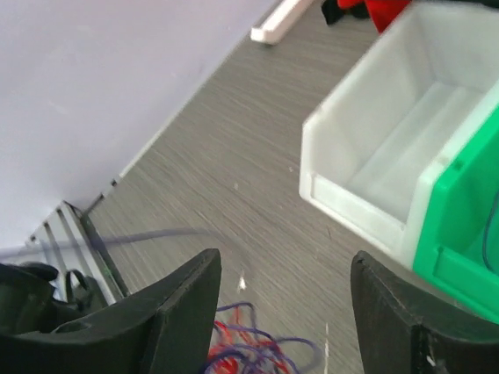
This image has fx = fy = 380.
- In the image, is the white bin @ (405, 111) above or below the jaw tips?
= above
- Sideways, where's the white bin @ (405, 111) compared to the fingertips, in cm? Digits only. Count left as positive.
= -11.0
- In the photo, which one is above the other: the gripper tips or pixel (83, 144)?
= pixel (83, 144)
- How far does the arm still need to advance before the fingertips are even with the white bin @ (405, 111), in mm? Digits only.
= 214
